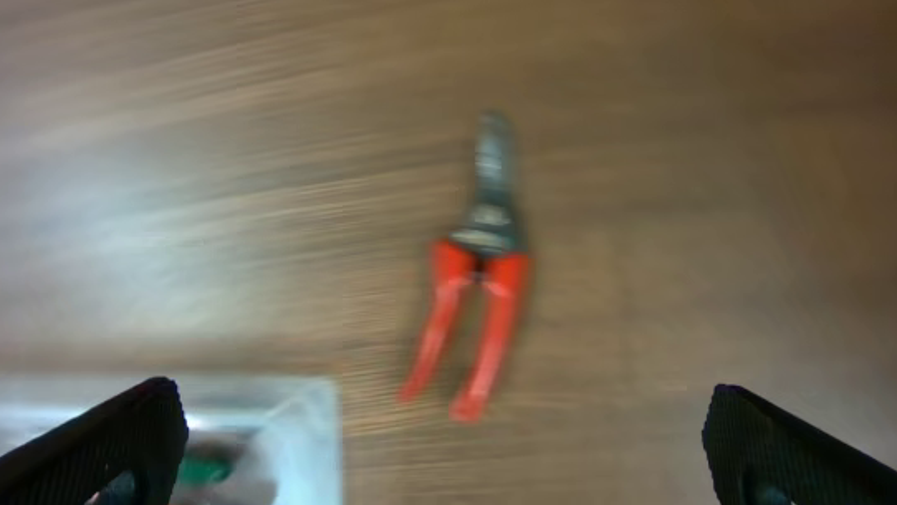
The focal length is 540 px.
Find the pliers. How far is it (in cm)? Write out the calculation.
Pixel: (479, 255)
Endpoints: (434, 256), (525, 277)
Span in pixels = √((525 - 434)² + (277 - 256)²) = 93 px
Physical span ≈ 5.2 cm
Distance from the camera = focal length · physical span / span in pixels = 540 · 5.2 / 93 = 30.2 cm
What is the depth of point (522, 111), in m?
0.314
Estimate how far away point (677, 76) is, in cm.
30.7
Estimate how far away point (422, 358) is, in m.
0.313
